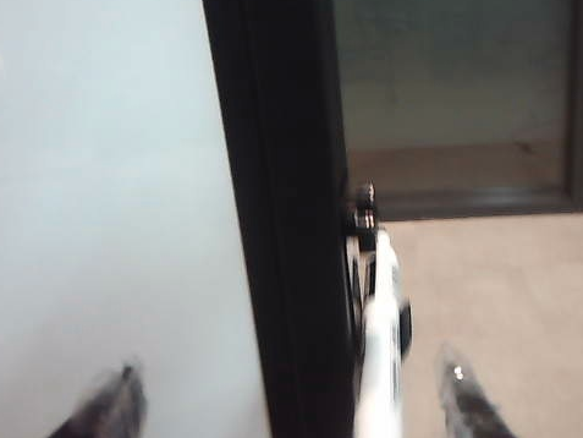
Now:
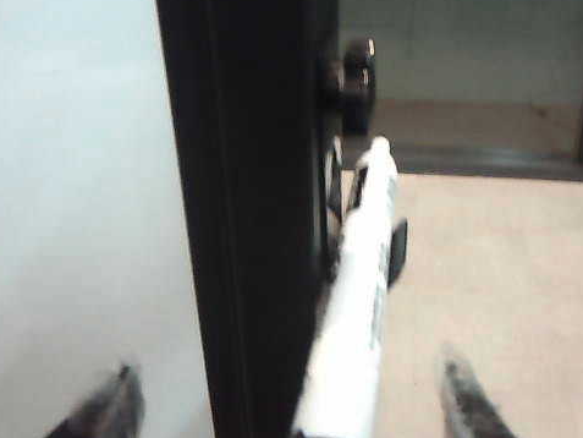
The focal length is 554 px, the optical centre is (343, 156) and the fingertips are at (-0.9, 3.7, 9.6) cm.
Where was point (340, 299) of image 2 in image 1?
[369, 373]
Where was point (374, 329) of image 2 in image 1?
[395, 395]
